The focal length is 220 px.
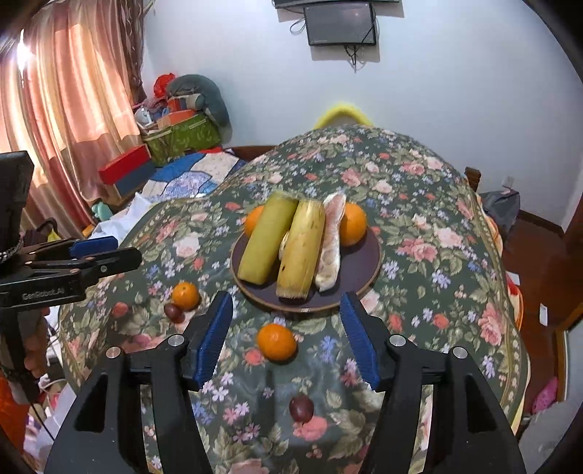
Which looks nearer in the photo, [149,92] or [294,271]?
[294,271]

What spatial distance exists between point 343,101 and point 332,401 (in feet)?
4.872

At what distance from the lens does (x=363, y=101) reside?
113.7cm

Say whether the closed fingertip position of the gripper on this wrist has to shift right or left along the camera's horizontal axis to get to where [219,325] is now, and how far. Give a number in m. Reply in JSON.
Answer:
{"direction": "left", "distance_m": 0.029}

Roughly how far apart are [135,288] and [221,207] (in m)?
0.220

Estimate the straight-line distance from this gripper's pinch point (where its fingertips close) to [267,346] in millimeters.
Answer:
81

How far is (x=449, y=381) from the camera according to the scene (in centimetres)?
4.9

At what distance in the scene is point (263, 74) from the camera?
1229 millimetres

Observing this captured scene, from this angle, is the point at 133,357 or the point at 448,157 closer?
the point at 133,357

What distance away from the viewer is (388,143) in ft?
1.718

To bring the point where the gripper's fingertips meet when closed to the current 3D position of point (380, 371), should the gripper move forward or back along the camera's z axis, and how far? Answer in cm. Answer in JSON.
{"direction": "back", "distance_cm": 6.8}

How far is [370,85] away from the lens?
104.6cm

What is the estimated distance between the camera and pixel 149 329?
0.222 metres

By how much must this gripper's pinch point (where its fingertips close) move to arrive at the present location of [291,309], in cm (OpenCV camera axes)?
(0.6, 3.2, 9.1)

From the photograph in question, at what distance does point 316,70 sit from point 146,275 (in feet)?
4.719

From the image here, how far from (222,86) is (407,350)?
1865 millimetres

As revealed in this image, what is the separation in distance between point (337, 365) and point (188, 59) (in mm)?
2108

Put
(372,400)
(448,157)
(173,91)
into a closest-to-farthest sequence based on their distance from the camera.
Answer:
(372,400) → (448,157) → (173,91)

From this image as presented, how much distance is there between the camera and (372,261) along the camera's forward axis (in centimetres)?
25.7

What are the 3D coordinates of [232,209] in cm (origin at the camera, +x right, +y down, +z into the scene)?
(-9.8, -6.1, 41.4)

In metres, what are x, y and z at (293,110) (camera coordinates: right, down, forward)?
(0.059, -0.896, 1.358)

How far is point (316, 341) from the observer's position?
0.680 ft

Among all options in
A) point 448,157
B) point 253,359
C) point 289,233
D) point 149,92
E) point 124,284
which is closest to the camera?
point 253,359

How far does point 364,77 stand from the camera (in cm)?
102.5

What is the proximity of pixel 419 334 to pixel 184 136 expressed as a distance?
1672 mm

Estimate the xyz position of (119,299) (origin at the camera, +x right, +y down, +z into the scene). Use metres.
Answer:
(-0.231, 0.081, 0.247)

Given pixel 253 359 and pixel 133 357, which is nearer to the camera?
pixel 133 357
